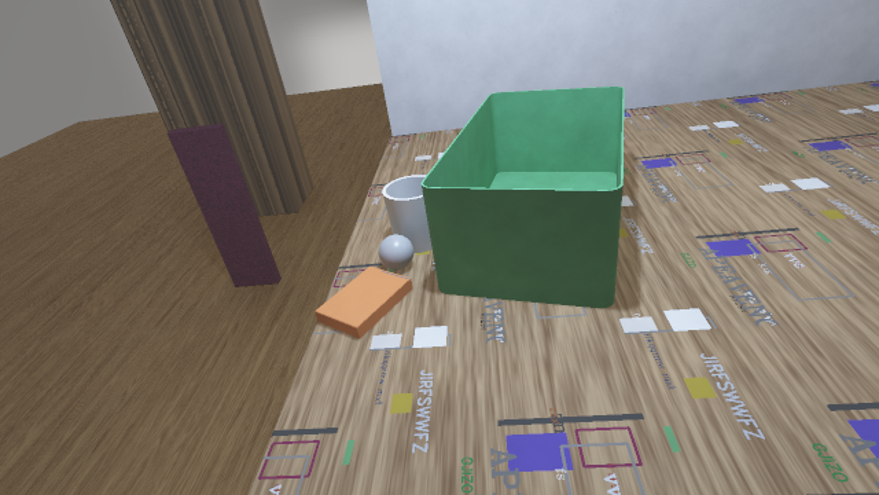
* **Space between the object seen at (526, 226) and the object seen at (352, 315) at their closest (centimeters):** 3.0 centimetres
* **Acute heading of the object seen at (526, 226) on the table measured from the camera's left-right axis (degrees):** 72 deg
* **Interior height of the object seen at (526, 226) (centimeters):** 12.8 centimetres
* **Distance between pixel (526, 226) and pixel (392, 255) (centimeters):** 17.7 centimetres
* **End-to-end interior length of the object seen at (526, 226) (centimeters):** 32.3 centimetres
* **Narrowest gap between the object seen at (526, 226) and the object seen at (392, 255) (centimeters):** 4.1 centimetres
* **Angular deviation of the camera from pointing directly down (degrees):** 58 deg
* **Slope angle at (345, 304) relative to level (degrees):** 0 deg
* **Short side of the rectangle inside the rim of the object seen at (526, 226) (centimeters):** 18.5 centimetres
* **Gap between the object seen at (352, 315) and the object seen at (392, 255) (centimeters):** 0.9 centimetres
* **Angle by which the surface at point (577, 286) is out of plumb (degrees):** 0 deg
